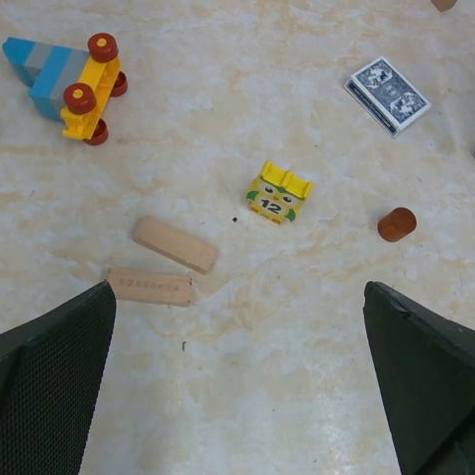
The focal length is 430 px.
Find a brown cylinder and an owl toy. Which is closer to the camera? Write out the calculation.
Brown cylinder: at (397, 225), depth ≈ 43.6 cm
Owl toy: at (277, 193), depth ≈ 39.3 cm
Depths: 39.3 < 43.6
Closer to the camera: owl toy
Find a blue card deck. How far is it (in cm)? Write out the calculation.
Location: (379, 88)
Edge pixels: (361, 69), (413, 121)
Size in the image = √((413 − 361)² + (121 − 69)²) = 74 px
Actual size ≈ 8.9 cm
Distance from the camera = focal length × actual size ÷ size in the image = 430 × 8.9 ÷ 74 = 51.7 cm
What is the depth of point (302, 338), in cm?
40.5
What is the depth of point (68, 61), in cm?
41.1
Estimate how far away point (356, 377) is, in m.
0.402
